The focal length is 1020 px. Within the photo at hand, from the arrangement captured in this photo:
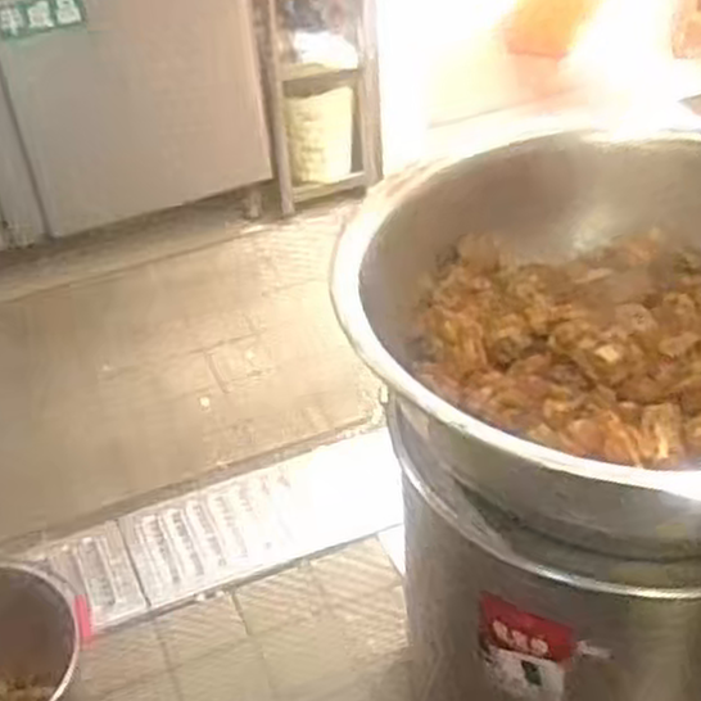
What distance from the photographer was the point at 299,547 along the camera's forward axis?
2.010 meters

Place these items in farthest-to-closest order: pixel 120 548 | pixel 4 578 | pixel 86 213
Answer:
1. pixel 86 213
2. pixel 120 548
3. pixel 4 578

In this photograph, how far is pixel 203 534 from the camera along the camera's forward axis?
2055 mm

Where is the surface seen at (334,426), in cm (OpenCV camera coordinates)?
(-3.6, 17.7, 231.9)

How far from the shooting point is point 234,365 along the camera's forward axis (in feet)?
8.206

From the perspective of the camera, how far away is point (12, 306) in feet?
8.531

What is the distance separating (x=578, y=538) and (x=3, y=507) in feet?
4.628

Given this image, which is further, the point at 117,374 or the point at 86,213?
the point at 86,213

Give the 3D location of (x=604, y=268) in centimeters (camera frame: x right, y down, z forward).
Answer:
(37.4, -11.8, 150.6)

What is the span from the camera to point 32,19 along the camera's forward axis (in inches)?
95.81

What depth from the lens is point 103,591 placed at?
193.4 centimetres

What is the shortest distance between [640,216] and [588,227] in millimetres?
82

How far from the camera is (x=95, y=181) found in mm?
2673

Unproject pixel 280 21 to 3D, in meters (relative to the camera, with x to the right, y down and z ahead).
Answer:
(-0.184, -0.867, 2.775)

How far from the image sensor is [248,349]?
101.26 inches

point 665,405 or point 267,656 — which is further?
point 267,656

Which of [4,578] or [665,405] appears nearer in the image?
[665,405]

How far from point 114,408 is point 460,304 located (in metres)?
1.170

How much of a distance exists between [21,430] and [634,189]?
1.508 meters

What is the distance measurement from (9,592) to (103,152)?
1350 mm

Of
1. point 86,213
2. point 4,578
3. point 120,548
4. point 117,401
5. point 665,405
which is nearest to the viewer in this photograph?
point 665,405

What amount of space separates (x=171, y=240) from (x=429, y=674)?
172.1cm

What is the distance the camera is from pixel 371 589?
1861mm
